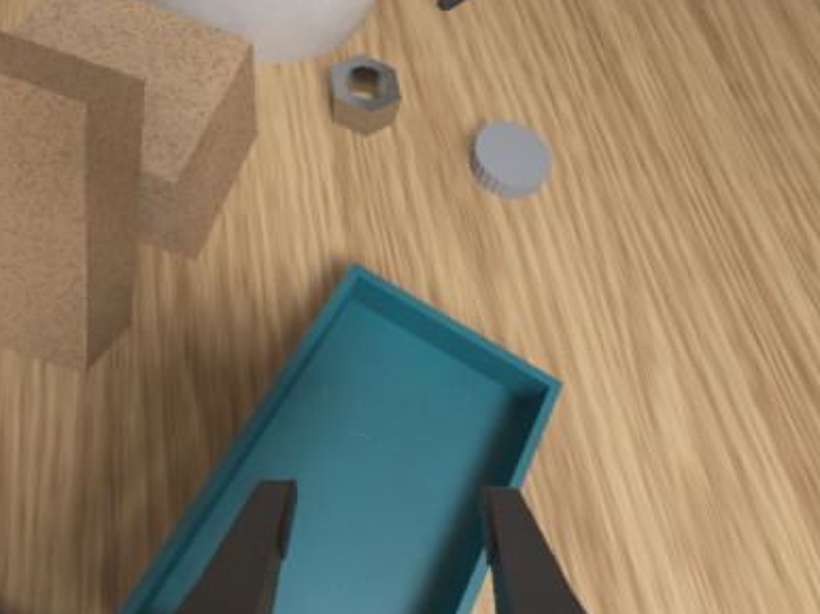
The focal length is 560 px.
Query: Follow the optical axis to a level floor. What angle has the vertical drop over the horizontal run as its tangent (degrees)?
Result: 63
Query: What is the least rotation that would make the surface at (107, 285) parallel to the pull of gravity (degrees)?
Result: 0
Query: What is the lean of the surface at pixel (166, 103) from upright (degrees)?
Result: 90
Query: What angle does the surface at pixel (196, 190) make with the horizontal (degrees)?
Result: 90
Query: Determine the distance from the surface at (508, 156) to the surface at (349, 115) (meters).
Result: 0.10
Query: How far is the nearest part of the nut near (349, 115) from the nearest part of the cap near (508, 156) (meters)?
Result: 0.05
